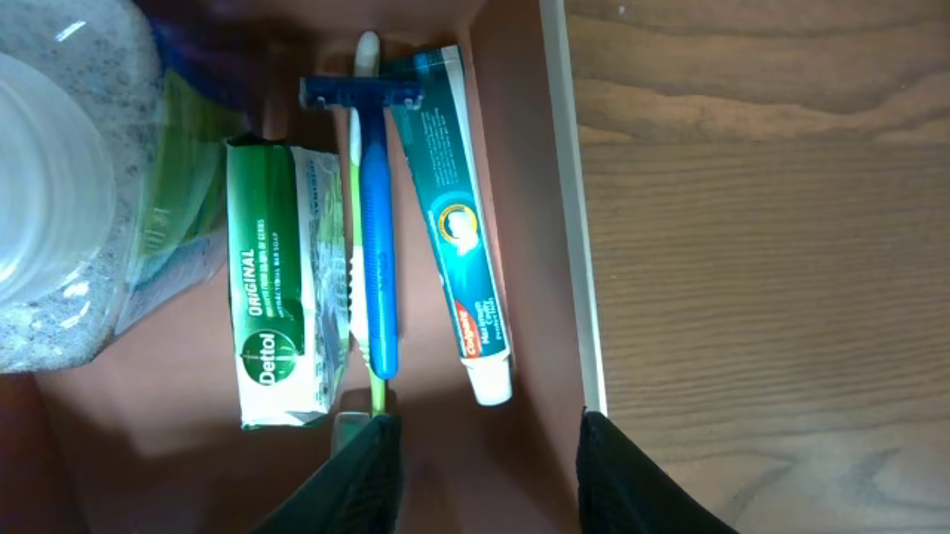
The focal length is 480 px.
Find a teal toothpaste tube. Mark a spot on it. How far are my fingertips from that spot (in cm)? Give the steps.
Where the fingertips would meet: pixel (473, 438), depth ≈ 9.5 cm
Teal toothpaste tube: pixel (434, 125), depth ≈ 18.7 cm
Ahead = object depth - fingertip depth = 18.7 - 9.5 = 9.2 cm
Right of the fingertips ≈ -1.6 cm
Down from the fingertips ≈ -8.9 cm
Total distance = √(ahead² + right² + down²) = √(9.2² + (-1.6)² + (-8.9)²) = 12.9 cm
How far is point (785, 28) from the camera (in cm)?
22.3
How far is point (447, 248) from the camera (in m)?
0.188
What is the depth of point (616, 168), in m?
0.218
